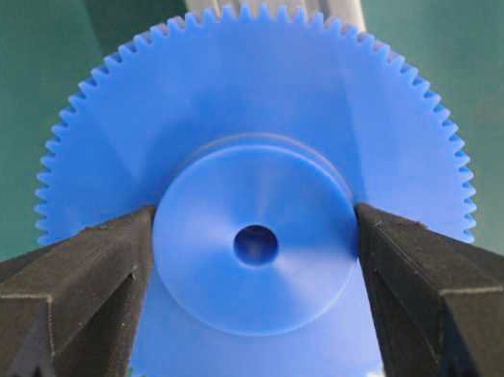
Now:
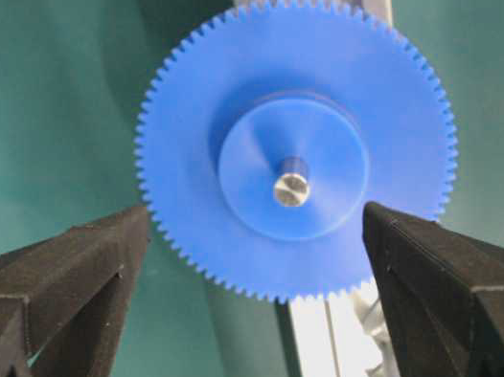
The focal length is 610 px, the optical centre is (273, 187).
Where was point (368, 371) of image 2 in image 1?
out of view
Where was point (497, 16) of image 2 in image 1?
[483, 10]
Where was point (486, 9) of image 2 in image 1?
[469, 3]
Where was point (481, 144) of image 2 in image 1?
[479, 150]
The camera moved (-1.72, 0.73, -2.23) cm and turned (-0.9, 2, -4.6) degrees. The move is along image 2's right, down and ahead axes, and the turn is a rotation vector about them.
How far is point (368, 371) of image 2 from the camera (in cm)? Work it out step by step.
Same point in image 1: out of view, so can't triangulate
Depth ≈ 27.4 cm
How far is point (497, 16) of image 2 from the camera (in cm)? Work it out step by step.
Same point in image 1: (483, 10)
Lens distortion: small
Without the rotation = (483, 10) rotated by (0.9, -2, 4.6) degrees = (474, 18)
Shift in x = 474 - 497 = -23 px
Pixels from centre = 474 - 273 = 201 px
Depth = (focal length × move right - pixels from centre × move ahead) / shift = (610 × (-1.72) - 201 × (-2.23)) / (-23) = (-1049.2 - (-448.23)) / (-23) = -600.97 / (-23) = 26.1 cm
